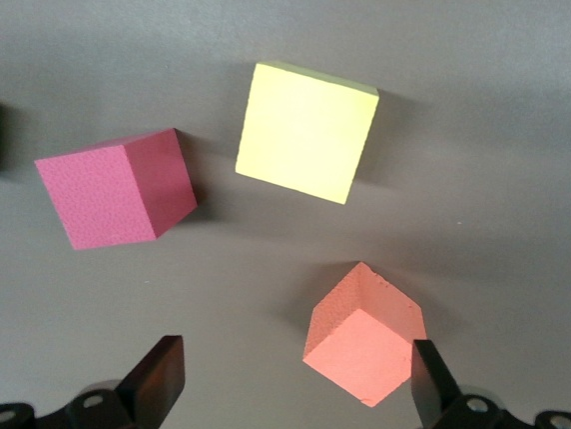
1. Would the hand remain short of the orange block located at 364,333 following a 2 inches forward move along its axis? Reply YES or NO.
YES
2. Am I to the right of the orange block located at 364,333, meaning I should slide left? Reply YES or NO.
NO
